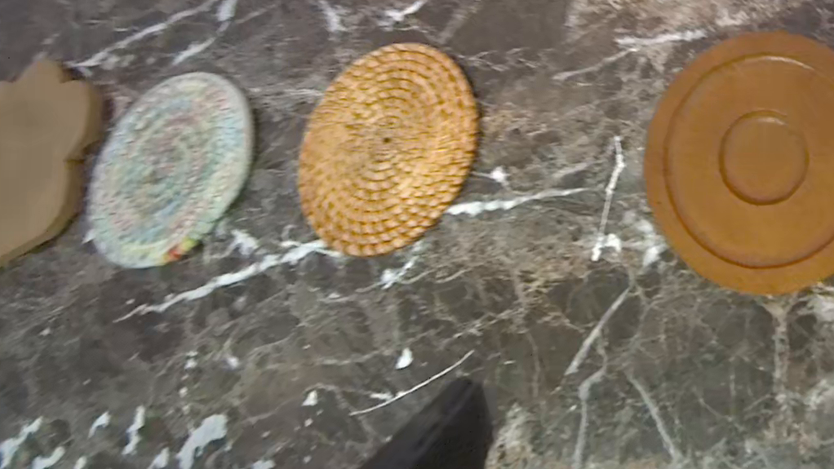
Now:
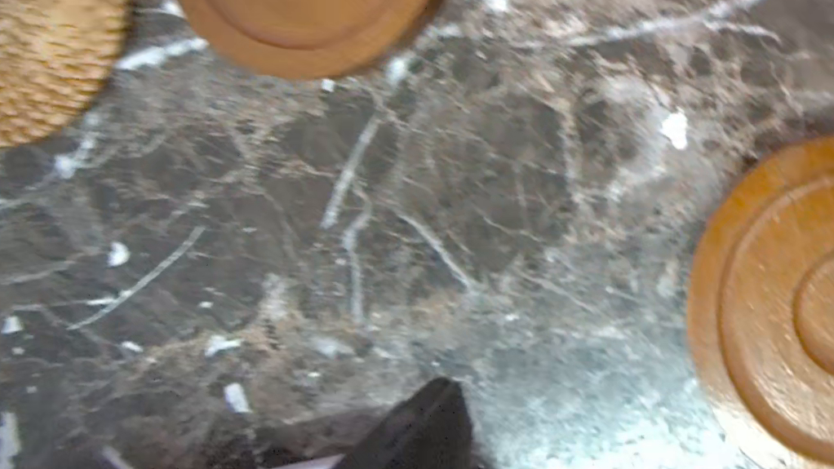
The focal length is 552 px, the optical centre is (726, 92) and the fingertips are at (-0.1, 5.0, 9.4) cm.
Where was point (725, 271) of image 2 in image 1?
out of view
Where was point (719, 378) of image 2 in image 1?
out of view
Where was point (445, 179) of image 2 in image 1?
[671, 355]
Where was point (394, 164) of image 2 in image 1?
[633, 333]
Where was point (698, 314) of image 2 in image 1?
out of view
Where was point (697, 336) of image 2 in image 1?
out of view
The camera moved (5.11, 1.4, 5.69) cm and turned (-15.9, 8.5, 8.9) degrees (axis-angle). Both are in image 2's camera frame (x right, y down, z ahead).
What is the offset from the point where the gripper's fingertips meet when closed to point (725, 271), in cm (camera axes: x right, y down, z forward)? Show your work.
In image 1: out of view, so can't triangulate
Estimated depth ≈ 18.1 cm
Right of the camera ≈ 0.0 cm
Down from the camera ≈ 5.5 cm
Offset = (right, down, depth) − fingertips = (0.0, 5.5, 18.1) − (-0.1, 5.0, 9.4) = (0.1, 0.5, 8.7) cm
Would closing now pinch that exact spot? no
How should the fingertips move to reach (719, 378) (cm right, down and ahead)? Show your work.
In image 1: out of view, so can't triangulate
Estimated depth ≈ 18.1 cm
Right of the camera ≈ -0.2 cm
Down from the camera ≈ 8.8 cm
Offset = (right, down, depth) − fingertips = (-0.2, 8.8, 18.1) − (-0.1, 5.0, 9.4) = (-0.1, 3.8, 8.7) cm
Would closing now pinch that exact spot? no
